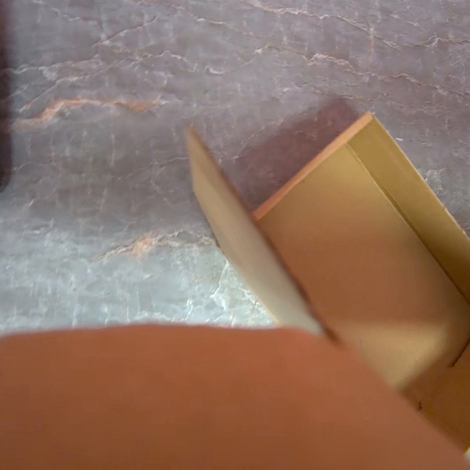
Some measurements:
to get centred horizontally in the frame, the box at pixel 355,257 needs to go left.
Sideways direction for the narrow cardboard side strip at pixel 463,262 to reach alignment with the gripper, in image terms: left.
